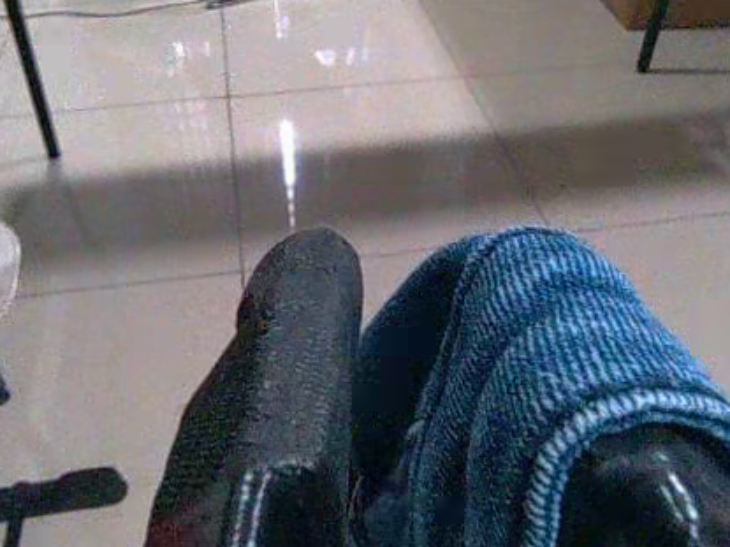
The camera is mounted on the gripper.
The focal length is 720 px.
Measured from the camera, the farther of the spot at (338, 389) and the spot at (259, 277) is the spot at (259, 277).
In the comparison between the spot at (51, 540) and the spot at (514, 264), the closer to the camera is the spot at (514, 264).
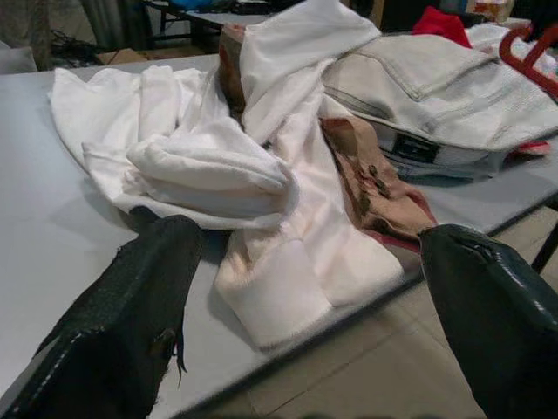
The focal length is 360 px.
Measured from the camera, the farther of the spot at (456, 28) and the spot at (364, 296) is the spot at (456, 28).
In the comparison between the spot at (211, 286) and the spot at (383, 391), the closer to the camera is the spot at (211, 286).
